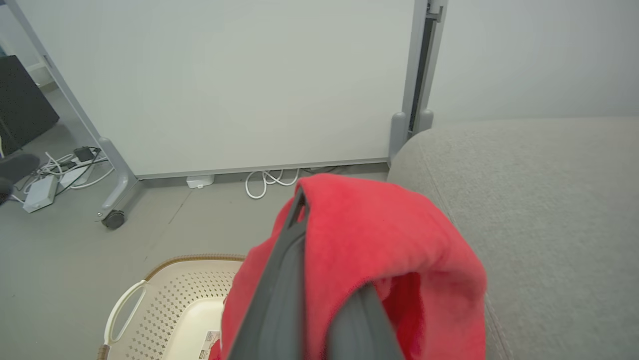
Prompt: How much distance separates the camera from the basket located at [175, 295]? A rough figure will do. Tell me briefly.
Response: About 52 cm from the camera.

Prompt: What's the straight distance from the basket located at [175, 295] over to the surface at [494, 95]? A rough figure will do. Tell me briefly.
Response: About 96 cm, straight-line.

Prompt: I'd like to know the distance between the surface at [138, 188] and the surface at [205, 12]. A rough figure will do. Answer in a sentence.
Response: I get 73 cm.

